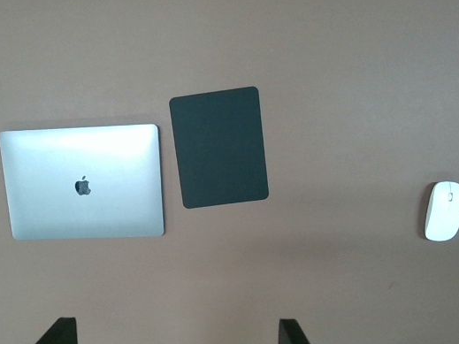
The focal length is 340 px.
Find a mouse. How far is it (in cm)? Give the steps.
Location: (444, 210)
Edges: (440, 240), (450, 181)
Apparent size = √((450 − 440)² + (240 − 181)²) = 60 px
True size ≈ 11.2 cm
Distance = focal length × true size ÷ apparent size = 340 × 11.2 ÷ 60 = 63.5 cm
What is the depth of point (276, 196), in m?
0.652
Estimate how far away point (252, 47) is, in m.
0.609
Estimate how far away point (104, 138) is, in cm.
63.7
